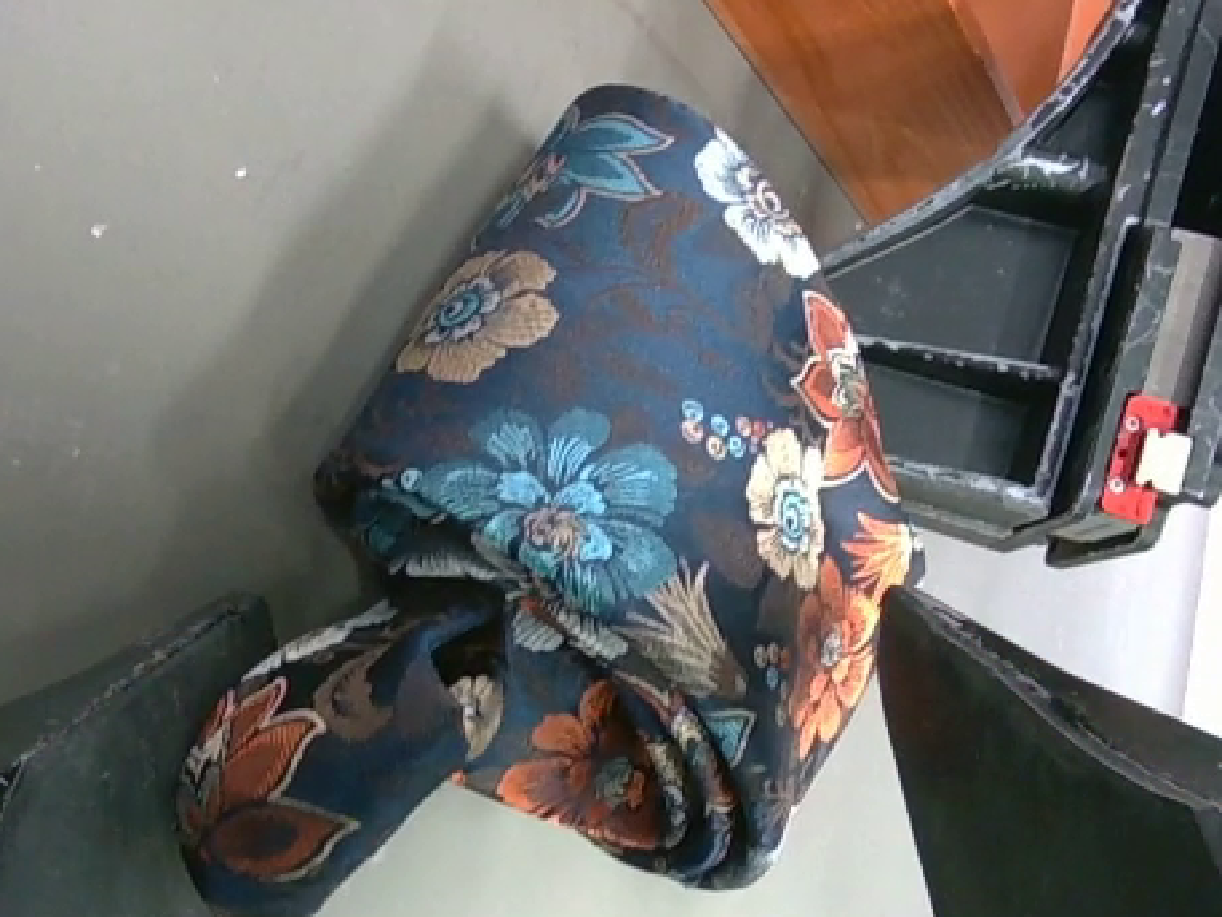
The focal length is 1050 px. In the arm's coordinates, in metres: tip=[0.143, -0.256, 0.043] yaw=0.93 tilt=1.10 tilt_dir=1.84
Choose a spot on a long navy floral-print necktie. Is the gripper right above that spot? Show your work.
Long navy floral-print necktie: pixel (611, 479)
Where the gripper would land: (568, 617)
Error right in the picture ≈ -0.008 m (as if seen from straight overhead; perspective puts the point's pixel right of the landing spot)
Error up in the picture ≈ 0.021 m
Picture right, in the arm's axes = (cos(yaw), sin(yaw)) = (cos(0.93), sin(0.93)) = (0.598, 0.802)
Picture up, in the arm's axes = (-sin(yaw), cos(yaw)) = (-0.802, 0.598)
Move = error right × picture right + error up × picture up = -0.008 × (0.598, 0.802) + 0.021 × (-0.802, 0.598) = (-0.022, 0.006) m
New position = tip + move = (0.143, -0.256) + (-0.022, 0.006) = (0.121, -0.250) m
Length of the move = √((-0.022)² + 0.006²) = 0.023 m
Lined up (within 0.02 m)? 0.023 ≥ 0.02, so no
